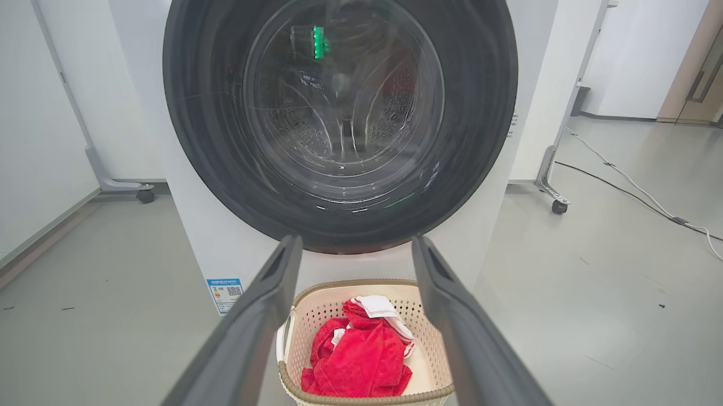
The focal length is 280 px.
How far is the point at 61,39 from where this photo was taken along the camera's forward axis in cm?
74.1

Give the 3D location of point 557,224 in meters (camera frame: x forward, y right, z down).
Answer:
(0.989, 0.705, 0.092)

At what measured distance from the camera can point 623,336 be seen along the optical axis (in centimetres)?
58.5

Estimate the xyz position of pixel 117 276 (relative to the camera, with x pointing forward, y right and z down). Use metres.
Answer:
(0.707, -0.644, 0.205)

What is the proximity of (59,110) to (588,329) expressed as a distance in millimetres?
1542

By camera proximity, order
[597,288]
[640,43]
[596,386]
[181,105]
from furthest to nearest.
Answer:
[640,43], [597,288], [596,386], [181,105]

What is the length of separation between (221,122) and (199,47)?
9.5cm

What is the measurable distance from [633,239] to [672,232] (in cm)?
19.5

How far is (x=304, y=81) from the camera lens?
1.333ft

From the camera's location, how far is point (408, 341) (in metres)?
0.523

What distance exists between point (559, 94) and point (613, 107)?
2486 mm

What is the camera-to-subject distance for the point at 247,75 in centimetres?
37.4

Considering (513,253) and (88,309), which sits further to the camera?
(513,253)

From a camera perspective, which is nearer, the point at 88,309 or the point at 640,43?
the point at 88,309

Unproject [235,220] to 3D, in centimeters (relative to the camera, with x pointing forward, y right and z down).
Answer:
(47.5, -21.6, 3.8)

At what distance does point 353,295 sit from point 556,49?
1.023 m

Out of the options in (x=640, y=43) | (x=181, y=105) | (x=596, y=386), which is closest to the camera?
(x=181, y=105)

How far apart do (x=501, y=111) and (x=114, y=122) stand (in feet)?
3.732

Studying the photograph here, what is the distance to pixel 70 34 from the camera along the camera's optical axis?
0.739 m

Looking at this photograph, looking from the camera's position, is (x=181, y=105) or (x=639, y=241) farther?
(x=639, y=241)

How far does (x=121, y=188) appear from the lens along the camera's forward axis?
1.006 meters

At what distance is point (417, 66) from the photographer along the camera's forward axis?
1.298 ft

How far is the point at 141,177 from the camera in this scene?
3.281 feet
